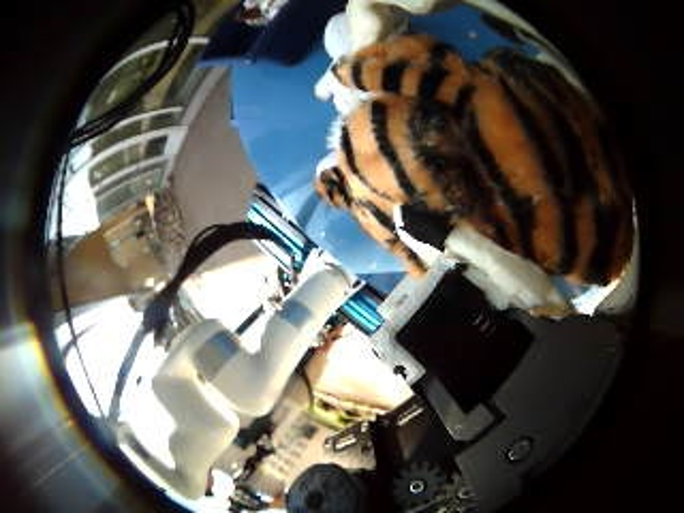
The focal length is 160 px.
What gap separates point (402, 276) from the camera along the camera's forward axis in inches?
10.61

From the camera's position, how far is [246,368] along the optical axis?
0.624 ft

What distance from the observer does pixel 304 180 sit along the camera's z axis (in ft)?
0.851

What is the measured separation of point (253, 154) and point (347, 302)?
0.417 meters

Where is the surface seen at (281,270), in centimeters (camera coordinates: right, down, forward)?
(-20.9, 6.3, 55.1)

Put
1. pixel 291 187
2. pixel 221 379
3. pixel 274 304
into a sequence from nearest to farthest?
pixel 221 379, pixel 291 187, pixel 274 304

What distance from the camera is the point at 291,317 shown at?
0.268 m

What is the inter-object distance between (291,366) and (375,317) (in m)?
0.250

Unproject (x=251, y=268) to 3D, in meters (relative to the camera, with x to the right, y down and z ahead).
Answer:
(-1.193, 0.210, 2.001)

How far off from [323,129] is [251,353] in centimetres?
37.1

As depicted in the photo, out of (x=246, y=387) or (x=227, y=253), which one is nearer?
(x=246, y=387)

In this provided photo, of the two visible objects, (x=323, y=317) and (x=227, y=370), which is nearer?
(x=227, y=370)

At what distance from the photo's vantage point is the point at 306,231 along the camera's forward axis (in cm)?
31.3

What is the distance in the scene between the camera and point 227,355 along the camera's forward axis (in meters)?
0.186

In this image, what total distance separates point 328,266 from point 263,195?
245mm

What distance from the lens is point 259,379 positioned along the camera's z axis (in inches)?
7.43

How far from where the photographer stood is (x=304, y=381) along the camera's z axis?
65.5cm

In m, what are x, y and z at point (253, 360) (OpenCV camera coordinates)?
(-0.137, 0.169, 0.206)

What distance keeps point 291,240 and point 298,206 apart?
139 mm

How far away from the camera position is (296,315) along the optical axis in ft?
0.895

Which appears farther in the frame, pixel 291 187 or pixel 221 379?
pixel 291 187

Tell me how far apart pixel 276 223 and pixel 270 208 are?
4.2 cm

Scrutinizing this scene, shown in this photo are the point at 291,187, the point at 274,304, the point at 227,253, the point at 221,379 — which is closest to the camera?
the point at 221,379
